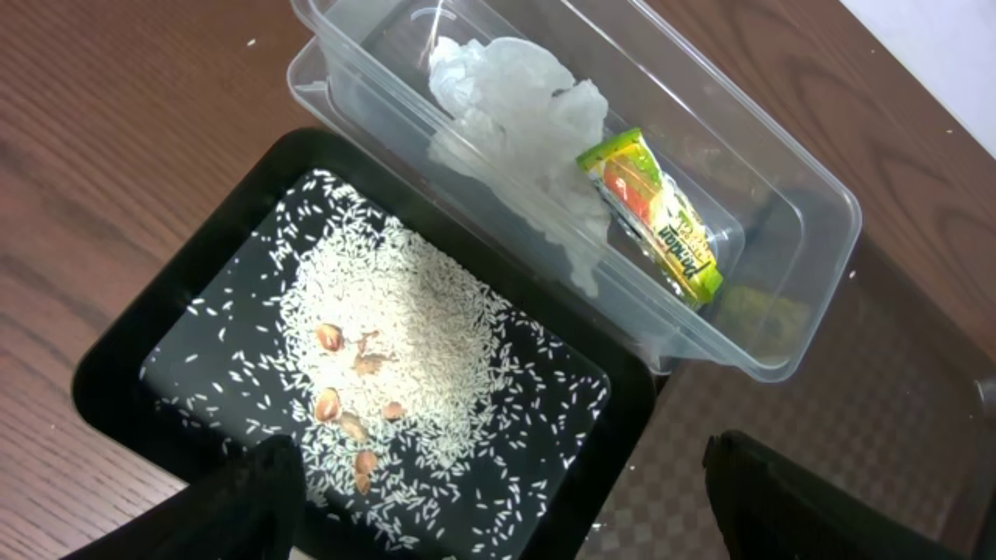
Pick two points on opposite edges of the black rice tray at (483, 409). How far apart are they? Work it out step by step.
Actual span ≈ 28.5 cm
Edges: (177, 255), (585, 532)
Apparent span = √((585 - 177)² + (532 - 255)²) = 493 px
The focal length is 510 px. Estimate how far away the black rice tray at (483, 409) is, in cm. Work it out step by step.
Distance from the camera = focal length × actual span / apparent span = 510 × 28.5 / 493 = 29.5 cm
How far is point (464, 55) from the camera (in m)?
0.33
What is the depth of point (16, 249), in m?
0.27
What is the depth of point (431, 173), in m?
0.31
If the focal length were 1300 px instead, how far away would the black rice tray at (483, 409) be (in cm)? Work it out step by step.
Distance from the camera = focal length × actual span / apparent span = 1300 × 28.5 / 493 = 75.2 cm
